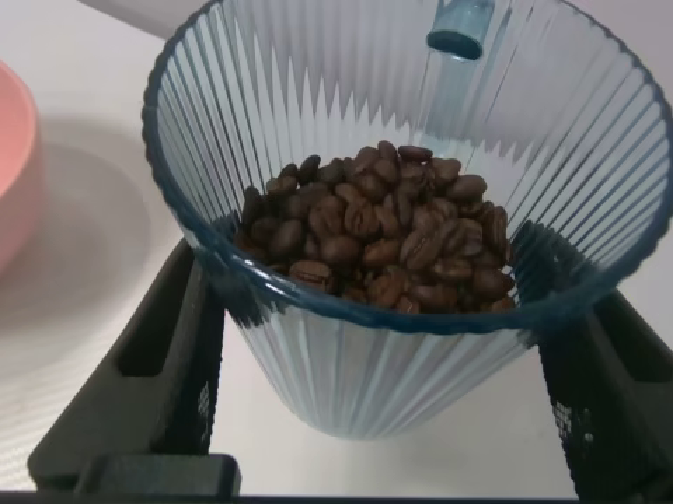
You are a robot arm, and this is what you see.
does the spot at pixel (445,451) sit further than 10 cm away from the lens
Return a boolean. True
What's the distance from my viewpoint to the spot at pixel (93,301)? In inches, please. Approx. 9.1 in.
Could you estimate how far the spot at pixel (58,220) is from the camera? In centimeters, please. Approx. 25.3 cm.
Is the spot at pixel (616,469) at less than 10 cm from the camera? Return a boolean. True
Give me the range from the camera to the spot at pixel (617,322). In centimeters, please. Approx. 8.8 cm.
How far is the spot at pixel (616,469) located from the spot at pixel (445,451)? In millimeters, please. Approx. 161 mm.
